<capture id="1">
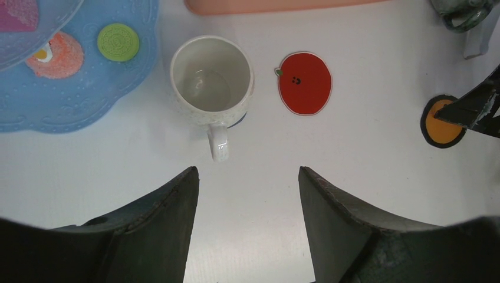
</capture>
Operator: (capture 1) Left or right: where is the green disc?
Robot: left
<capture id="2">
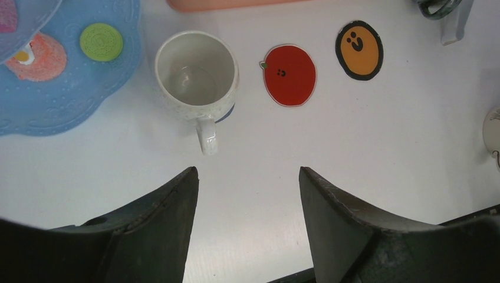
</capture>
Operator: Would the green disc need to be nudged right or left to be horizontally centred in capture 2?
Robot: right
